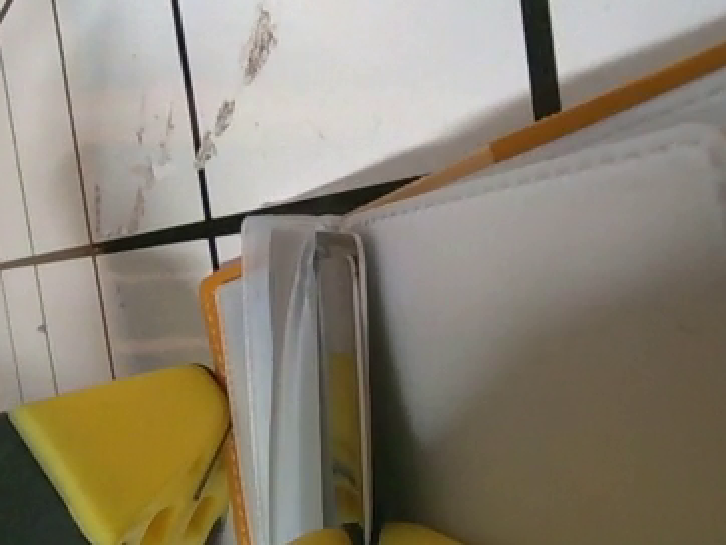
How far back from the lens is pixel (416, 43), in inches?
4.1in

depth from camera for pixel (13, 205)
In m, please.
0.365m

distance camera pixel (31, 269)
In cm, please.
35.2cm

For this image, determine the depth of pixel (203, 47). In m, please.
0.159m

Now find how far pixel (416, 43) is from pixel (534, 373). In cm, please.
4.9cm

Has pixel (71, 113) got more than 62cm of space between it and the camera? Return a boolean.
False

